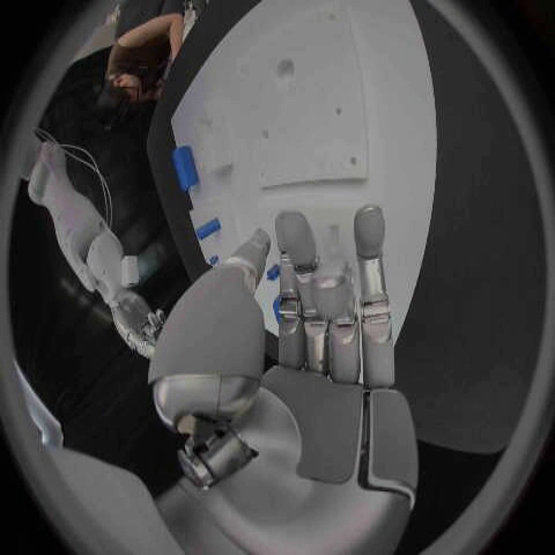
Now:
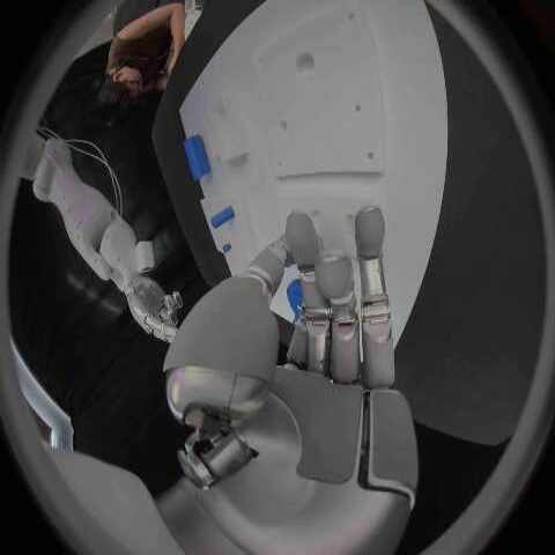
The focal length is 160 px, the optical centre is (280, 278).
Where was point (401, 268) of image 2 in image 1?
[389, 279]
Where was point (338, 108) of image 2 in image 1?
[318, 113]
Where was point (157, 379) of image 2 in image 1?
[147, 391]
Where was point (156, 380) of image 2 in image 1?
[146, 392]
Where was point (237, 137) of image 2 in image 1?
[222, 147]
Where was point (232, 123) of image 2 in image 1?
[217, 133]
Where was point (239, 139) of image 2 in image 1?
[224, 149]
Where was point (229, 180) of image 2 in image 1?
[216, 192]
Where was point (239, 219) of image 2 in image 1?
[225, 230]
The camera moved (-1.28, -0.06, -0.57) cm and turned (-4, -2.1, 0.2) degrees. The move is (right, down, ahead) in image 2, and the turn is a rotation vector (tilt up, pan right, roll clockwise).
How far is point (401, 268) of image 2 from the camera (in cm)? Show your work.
In image 1: (389, 279)
Lens distortion: too large to triangulate
Estimated depth ≈ 12.5 cm
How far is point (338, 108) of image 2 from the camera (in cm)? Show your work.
In image 1: (318, 113)
Lens distortion: too large to triangulate
Estimated depth ≈ 9.1 cm
